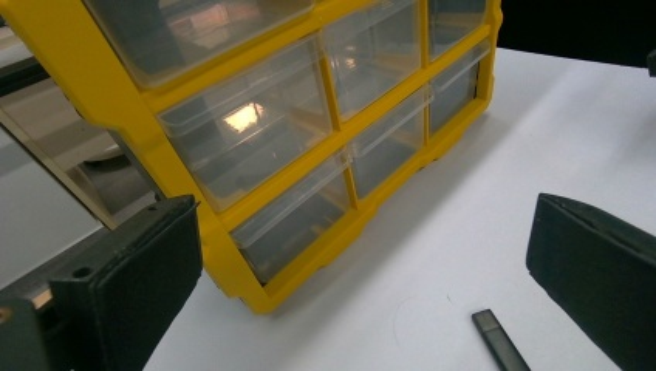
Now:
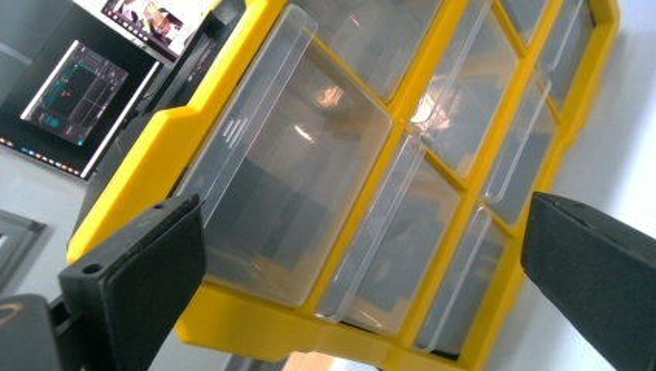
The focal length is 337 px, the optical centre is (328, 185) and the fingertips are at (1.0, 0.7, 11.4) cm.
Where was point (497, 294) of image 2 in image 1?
[320, 247]
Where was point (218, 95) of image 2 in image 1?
out of view
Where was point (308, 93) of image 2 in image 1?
out of view
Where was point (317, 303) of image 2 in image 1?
[168, 108]
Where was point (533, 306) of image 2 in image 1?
[342, 271]
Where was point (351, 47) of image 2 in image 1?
out of view
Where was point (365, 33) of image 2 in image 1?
out of view
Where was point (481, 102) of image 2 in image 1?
[378, 82]
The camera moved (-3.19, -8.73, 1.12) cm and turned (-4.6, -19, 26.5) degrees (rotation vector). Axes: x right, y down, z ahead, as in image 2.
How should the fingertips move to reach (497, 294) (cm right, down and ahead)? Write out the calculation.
Same point in image 1: (320, 247)
Lens distortion: small
With the camera's turn undone = (320, 247) rotated by (4.6, 19, -26.5) degrees = (455, 193)
Shift in y = 193 - 294 = -101 px
Pixels from centre = 193 - 185 = 8 px
Depth = (focal length * move down - pixels from centre * move ahead) / shift = (337 * (-8.73) - 8 * 1.12) / (-101) = (-2942.01 - 8.96) / (-101) = -2950.97 / (-101) = 29.2 cm
Right of the camera = (x - centre x) * depth / focal length = (497 - 328) * 29.2 / 337 = 14.6 cm
Down from the camera = (y - centre y) * depth / focal length = (294 - 185) * 29.2 / 337 = 9.4 cm
From the fingertips = (right, down, depth) - fingertips = (14.6, 9.4, 29.2) - (1.0, 0.7, 11.4) = (13.6, 8.7, 17.8) cm
Would the fingertips close on that exact spot? no
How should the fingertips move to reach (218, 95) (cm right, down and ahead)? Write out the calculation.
Same point in image 1: out of view, so can't triangulate
Estimated depth: about 12.9 cm
Right of the camera = (x - centre x) * depth / focal length = (218 - 328) * 12.9 / 337 = -4.2 cm
Down from the camera = (y - centre y) * depth / focal length = (95 - 185) * 12.9 / 337 = -3.4 cm
From the fingertips = (right, down, depth) - fingertips = (-4.2, -3.4, 12.9) - (1.0, 0.7, 11.4) = (-5.2, -4.1, 1.5) cm
Would the fingertips close on that exact spot? no
